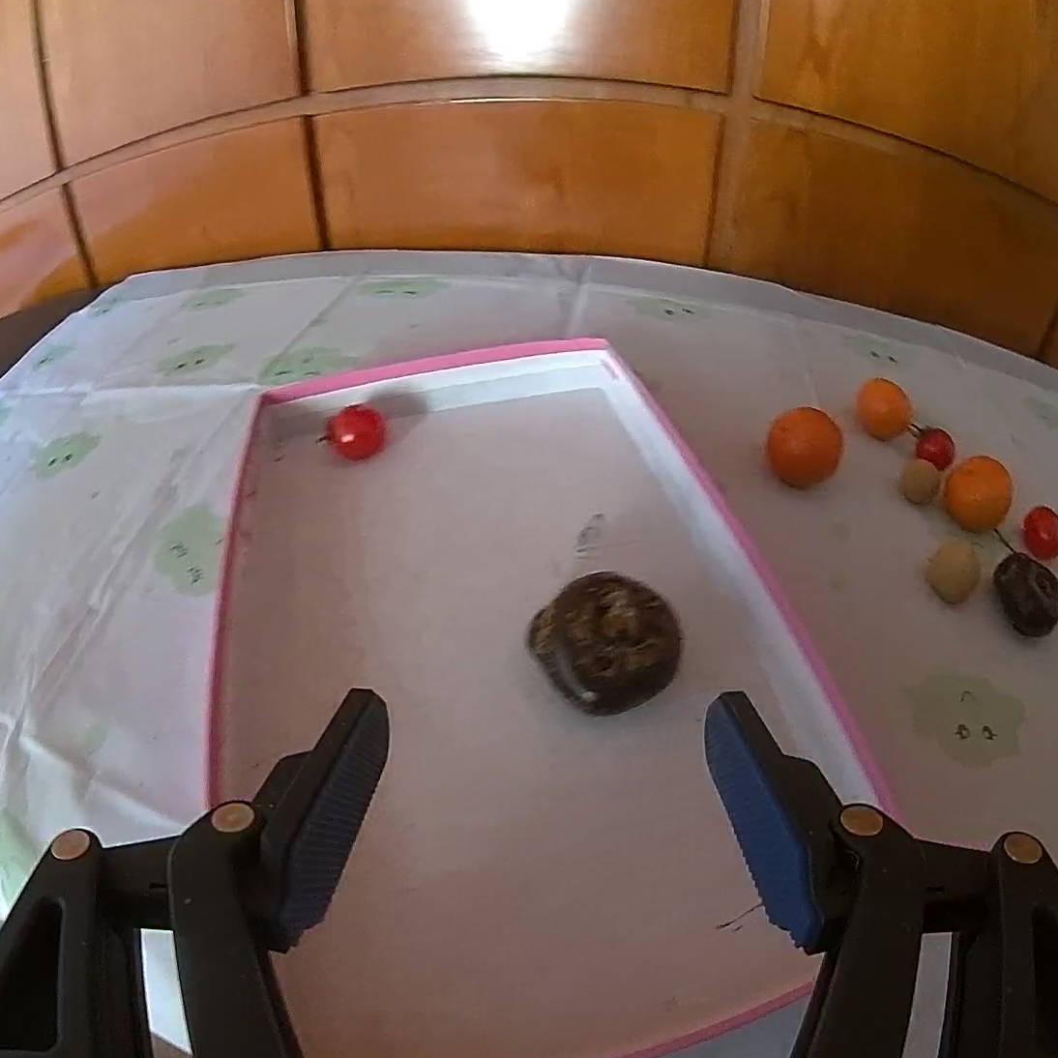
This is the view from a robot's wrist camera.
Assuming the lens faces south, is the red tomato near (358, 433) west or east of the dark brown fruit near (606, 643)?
east
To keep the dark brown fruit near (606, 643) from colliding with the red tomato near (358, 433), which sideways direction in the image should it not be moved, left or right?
left
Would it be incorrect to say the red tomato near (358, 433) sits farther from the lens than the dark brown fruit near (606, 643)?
no
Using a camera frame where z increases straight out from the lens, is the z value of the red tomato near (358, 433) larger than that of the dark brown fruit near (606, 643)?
yes
